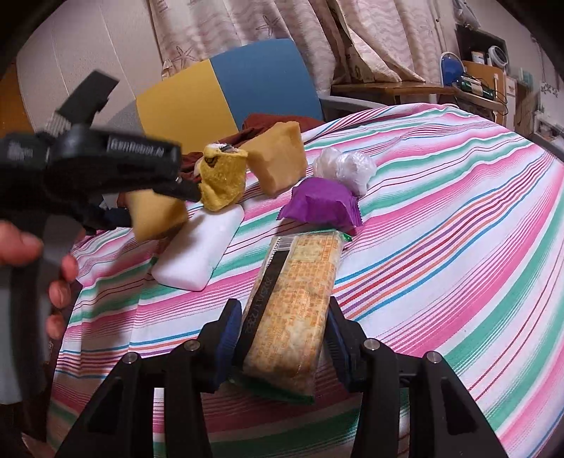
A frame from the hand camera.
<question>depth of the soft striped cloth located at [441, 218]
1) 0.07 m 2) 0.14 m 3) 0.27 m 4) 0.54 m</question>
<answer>2</answer>
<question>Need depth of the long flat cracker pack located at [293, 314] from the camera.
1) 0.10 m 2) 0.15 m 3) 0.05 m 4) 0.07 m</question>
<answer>1</answer>
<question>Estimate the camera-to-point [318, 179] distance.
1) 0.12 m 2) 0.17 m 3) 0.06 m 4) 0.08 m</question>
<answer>2</answer>
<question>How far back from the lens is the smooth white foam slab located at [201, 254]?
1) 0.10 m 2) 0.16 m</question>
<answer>2</answer>
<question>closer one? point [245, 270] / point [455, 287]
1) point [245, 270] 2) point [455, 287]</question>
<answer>2</answer>
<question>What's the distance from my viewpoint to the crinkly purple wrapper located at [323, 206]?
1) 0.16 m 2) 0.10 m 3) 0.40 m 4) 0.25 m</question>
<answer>1</answer>
